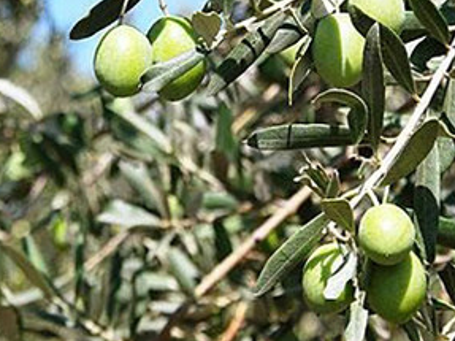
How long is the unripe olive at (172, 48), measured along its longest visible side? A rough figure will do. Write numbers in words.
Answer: twenty-four millimetres
